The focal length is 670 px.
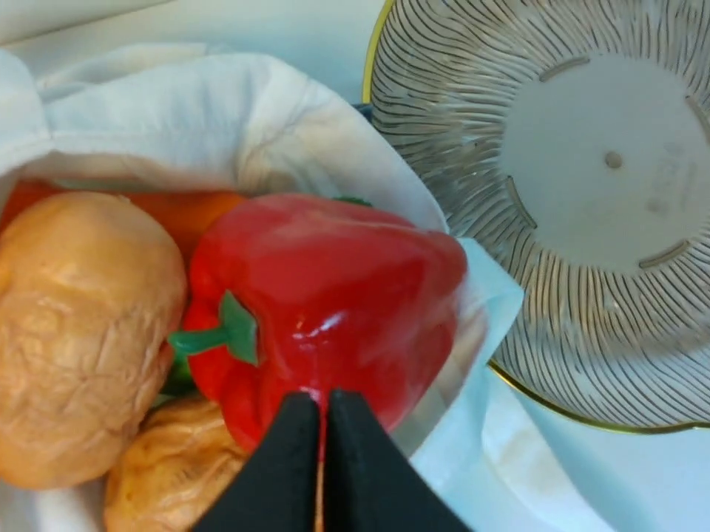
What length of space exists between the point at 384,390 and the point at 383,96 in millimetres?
151

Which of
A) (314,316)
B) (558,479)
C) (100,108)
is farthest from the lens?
(558,479)

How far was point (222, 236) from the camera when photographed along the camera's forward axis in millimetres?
183

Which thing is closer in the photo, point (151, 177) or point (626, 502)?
point (151, 177)

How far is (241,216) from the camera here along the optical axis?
0.618ft

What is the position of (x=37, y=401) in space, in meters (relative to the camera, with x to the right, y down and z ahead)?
(-0.082, 0.035, 0.168)

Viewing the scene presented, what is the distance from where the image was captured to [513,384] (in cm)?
25.7

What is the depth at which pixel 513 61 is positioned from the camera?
12.32 inches

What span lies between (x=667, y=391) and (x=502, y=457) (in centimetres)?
7.6

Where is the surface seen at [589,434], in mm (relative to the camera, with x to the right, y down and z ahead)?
(102, 74, 299)

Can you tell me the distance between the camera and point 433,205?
233mm

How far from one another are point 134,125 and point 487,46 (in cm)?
17.9

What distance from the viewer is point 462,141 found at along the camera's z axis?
30.4 centimetres

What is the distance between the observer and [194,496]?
196mm

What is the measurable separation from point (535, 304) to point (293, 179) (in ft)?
0.419

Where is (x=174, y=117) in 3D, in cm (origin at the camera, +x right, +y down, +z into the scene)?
(-5.4, -4.4, 19.6)

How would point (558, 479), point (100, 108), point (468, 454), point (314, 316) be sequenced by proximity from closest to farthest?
point (314, 316) → point (100, 108) → point (468, 454) → point (558, 479)

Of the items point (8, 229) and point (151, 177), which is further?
point (151, 177)

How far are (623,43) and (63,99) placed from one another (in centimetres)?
26.0

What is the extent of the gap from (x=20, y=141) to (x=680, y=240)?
0.280 m

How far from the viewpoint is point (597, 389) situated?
28.4 cm

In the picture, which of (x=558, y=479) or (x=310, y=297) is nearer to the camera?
(x=310, y=297)

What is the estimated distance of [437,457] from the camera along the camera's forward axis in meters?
0.221
